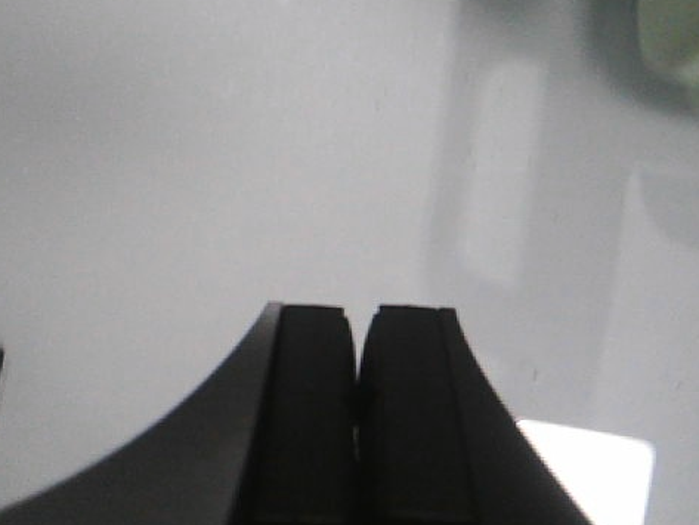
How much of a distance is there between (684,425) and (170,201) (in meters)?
0.24

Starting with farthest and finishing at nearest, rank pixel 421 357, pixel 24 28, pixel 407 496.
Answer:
pixel 24 28
pixel 421 357
pixel 407 496

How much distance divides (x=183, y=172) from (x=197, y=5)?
7.2 cm

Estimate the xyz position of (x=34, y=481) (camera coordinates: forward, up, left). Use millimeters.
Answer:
(305, -87, 126)

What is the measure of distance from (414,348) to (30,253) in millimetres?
243

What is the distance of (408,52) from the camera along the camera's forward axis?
30.9 centimetres

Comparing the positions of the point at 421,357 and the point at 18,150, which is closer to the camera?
the point at 421,357

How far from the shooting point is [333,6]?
30.6 cm

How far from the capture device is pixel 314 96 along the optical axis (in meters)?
0.31

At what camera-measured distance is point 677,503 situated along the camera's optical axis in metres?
0.32

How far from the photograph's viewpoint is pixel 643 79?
0.32 m

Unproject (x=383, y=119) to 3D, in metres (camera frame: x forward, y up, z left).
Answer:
(0.309, 0.062, -0.015)

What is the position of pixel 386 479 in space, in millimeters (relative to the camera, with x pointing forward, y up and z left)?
(77, -22, -4)

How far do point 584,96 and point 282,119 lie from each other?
13.3cm

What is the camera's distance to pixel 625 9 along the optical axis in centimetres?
31.3

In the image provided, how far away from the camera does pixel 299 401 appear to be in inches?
3.63

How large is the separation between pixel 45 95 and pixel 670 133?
10.61 inches

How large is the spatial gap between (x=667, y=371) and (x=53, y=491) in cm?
30.0

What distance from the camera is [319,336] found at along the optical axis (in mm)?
108

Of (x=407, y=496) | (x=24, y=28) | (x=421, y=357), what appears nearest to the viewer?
(x=407, y=496)

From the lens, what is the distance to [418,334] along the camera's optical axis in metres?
0.11

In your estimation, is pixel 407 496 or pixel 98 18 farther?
pixel 98 18
